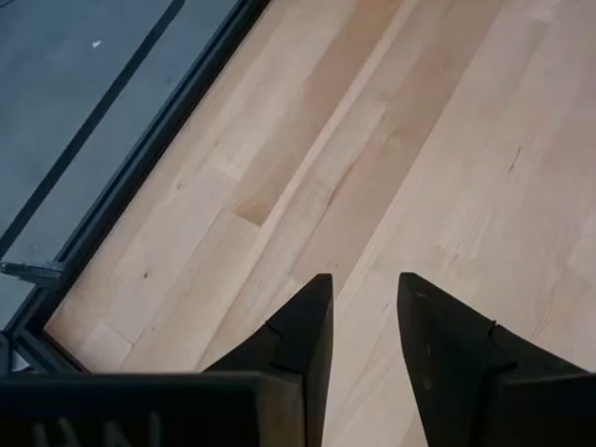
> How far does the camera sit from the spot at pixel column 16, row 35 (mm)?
about 2124 mm
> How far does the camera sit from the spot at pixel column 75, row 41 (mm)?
about 1968 mm
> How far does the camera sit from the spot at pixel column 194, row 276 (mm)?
about 375 mm
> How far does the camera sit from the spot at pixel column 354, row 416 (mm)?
about 295 mm
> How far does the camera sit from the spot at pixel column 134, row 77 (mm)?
about 1751 mm
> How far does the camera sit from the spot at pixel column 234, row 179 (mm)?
about 397 mm
